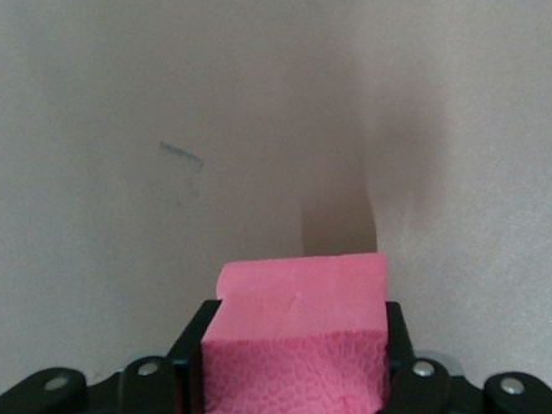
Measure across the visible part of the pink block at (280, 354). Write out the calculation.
Real span ~ 4.8 cm
Opposite edges: (203, 354), (384, 354)
Span in the image = 384 - 203 = 181 px
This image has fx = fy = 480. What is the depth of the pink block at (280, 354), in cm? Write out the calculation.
Depth = focal length * real span / span in the image = 480 * 4.8 / 181 = 12.7 cm
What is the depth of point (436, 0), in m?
0.173
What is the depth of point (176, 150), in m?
0.200
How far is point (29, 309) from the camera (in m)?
0.228
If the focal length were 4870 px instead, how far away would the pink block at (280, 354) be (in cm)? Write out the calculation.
Depth = focal length * real span / span in the image = 4870 * 4.8 / 181 = 129.1 cm
